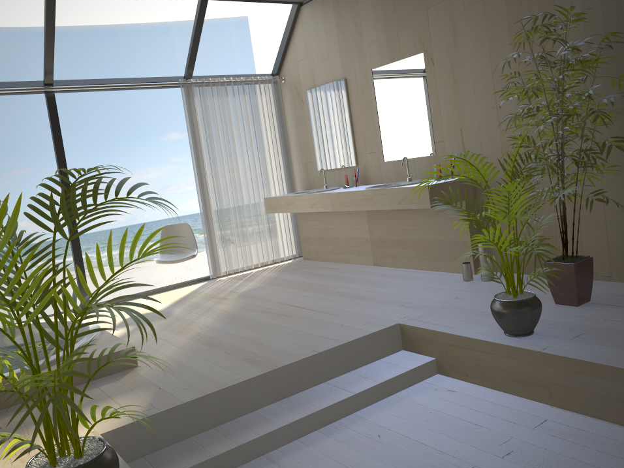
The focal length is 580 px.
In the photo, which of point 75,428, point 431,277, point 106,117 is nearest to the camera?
point 75,428

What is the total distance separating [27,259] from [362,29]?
14.4ft

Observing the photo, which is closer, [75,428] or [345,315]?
[75,428]

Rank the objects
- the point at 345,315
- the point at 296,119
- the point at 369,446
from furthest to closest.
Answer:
1. the point at 296,119
2. the point at 345,315
3. the point at 369,446

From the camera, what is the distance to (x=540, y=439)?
8.36 ft

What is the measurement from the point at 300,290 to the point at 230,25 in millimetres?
12962

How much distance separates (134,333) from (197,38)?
9.81ft

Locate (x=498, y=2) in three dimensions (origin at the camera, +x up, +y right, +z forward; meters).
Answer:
(1.68, 1.35, 4.14)

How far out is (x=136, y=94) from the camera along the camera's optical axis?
15.4m

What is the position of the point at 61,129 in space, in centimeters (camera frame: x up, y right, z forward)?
(269, -646, 1470)

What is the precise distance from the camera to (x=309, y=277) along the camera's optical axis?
5524mm

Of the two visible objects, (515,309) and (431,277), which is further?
(431,277)

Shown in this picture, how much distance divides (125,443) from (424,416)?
1424 mm

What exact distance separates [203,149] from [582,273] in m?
3.89

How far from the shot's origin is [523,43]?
3.52m

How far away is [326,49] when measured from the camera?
19.0 feet

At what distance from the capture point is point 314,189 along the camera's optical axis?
242 inches

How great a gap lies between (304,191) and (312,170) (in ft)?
1.24

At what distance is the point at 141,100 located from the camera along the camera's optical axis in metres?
15.5

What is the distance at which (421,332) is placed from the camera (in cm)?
347

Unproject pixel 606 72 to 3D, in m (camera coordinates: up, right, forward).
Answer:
(1.02, 1.86, 3.63)

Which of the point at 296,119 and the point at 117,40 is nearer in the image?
the point at 296,119

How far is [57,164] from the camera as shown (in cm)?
525
